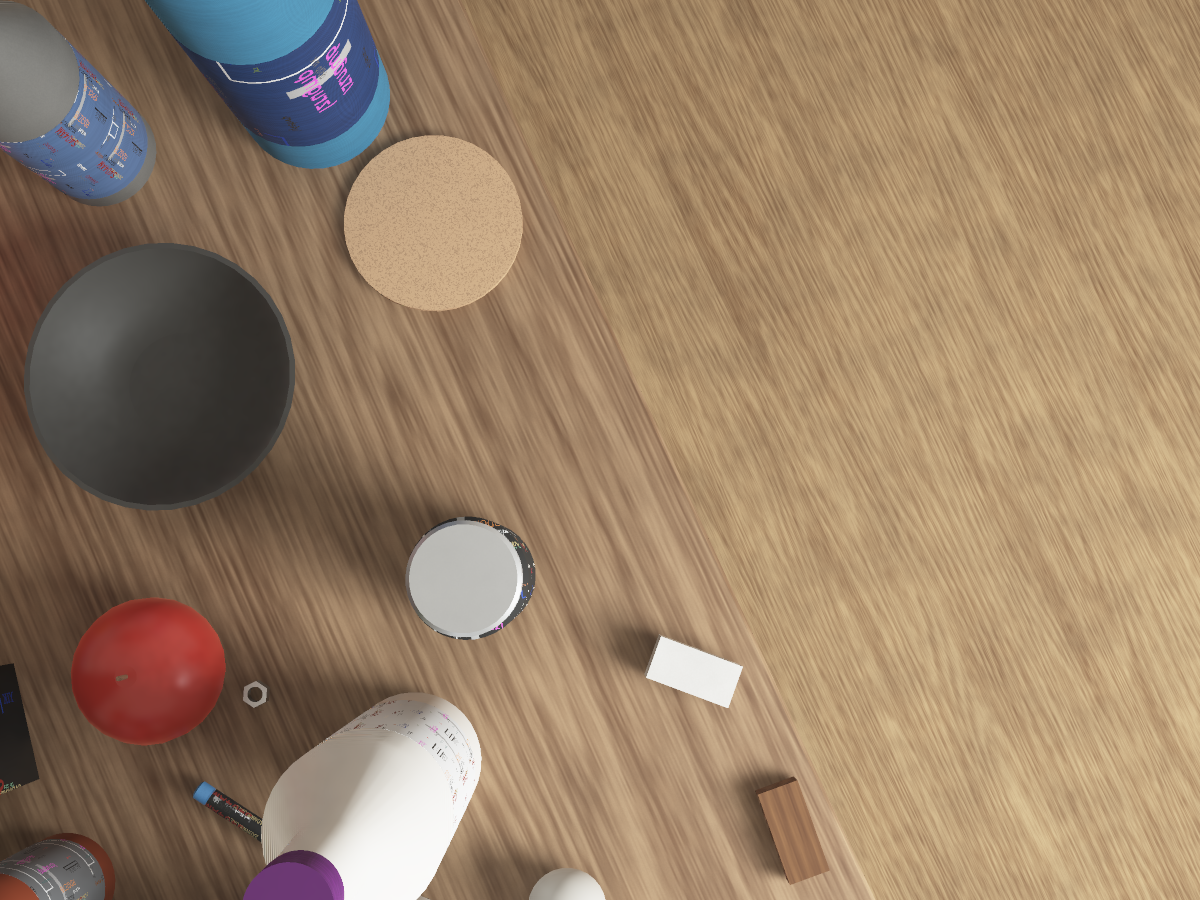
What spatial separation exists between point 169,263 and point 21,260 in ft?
0.330

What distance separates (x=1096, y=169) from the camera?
1468mm

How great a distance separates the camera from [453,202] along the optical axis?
0.730 m

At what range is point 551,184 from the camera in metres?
1.458

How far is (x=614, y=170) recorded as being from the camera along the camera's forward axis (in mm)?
1461

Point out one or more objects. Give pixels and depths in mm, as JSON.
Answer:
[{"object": "bottle", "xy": [370, 805], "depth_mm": 486}, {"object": "bowl", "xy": [159, 376], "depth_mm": 719}]

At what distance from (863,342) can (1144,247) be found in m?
0.348

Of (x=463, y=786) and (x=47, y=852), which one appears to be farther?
(x=47, y=852)

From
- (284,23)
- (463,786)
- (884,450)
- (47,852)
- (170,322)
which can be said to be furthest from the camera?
(884,450)

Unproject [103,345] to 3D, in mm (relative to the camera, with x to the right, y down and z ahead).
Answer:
(-281, -59, 713)

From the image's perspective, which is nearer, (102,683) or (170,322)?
(102,683)

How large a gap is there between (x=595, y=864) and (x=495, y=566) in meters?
0.209

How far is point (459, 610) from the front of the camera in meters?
0.598

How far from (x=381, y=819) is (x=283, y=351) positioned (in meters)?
0.300

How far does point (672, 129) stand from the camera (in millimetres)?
1466

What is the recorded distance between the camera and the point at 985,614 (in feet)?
4.665

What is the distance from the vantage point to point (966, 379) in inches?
56.88

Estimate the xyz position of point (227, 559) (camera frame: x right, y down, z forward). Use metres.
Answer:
(-0.212, 0.062, 0.715)
